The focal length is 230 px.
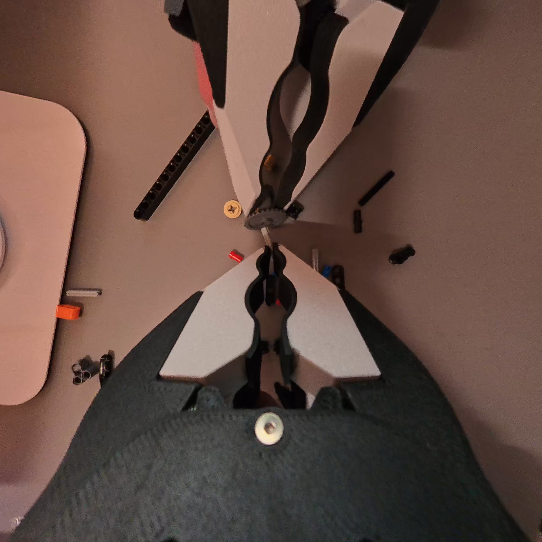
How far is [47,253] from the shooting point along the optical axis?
167mm

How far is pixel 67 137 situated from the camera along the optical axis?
16.2cm

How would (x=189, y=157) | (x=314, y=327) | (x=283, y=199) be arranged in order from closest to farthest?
1. (x=314, y=327)
2. (x=283, y=199)
3. (x=189, y=157)

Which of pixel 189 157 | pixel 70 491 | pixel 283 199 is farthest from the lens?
pixel 189 157

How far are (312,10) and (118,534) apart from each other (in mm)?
167

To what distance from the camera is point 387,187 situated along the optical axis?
0.164 meters

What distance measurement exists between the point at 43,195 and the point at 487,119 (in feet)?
1.053

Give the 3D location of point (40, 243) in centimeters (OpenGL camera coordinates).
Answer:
(-16.9, 2.0, -16.7)

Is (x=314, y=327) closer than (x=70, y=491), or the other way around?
(x=70, y=491)

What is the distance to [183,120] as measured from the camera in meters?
0.164

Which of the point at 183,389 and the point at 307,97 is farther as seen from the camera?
the point at 307,97

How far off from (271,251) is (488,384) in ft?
0.625

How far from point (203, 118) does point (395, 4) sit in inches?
4.63

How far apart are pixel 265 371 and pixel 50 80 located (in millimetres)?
264

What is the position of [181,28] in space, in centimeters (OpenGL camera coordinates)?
(-3.2, 8.8, -8.2)

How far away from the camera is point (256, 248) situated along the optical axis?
0.552 feet

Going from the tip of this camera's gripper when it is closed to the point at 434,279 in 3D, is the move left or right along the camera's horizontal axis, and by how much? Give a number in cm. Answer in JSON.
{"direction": "right", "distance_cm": 12.0}

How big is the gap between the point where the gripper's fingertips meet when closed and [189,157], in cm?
8.7

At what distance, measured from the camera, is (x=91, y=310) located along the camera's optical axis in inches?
6.77

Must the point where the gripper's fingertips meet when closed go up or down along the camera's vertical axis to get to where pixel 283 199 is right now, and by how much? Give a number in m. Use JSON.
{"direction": "up", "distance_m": 0.028}

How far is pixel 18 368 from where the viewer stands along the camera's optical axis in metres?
0.171

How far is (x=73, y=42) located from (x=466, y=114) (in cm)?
28.4

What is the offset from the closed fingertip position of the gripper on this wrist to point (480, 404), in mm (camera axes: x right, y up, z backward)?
(156, -115, -18)

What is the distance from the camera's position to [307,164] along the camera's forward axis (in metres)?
0.120

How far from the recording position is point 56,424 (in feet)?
0.579

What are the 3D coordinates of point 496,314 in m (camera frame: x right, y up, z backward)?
(0.165, -0.032, -0.167)
